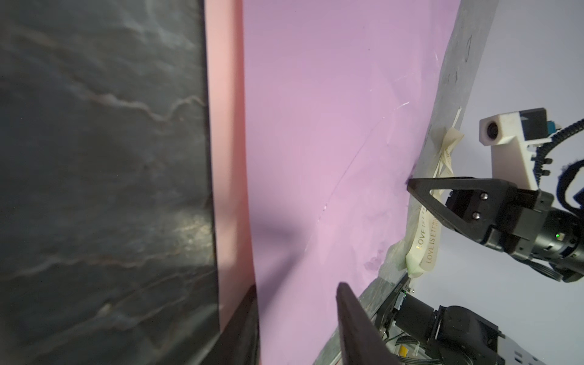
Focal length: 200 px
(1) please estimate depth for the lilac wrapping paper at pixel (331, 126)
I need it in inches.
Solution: 3.8
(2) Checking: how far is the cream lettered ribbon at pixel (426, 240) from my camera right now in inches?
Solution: 14.8
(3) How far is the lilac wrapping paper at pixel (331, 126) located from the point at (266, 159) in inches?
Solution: 1.4
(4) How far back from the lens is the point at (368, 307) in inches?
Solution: 10.8
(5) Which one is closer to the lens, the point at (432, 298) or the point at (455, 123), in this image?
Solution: point at (455, 123)
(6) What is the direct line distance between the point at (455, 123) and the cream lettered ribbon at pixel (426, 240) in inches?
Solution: 9.9
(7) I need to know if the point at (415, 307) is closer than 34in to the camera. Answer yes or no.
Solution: Yes
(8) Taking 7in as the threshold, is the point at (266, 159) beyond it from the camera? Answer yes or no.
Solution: No
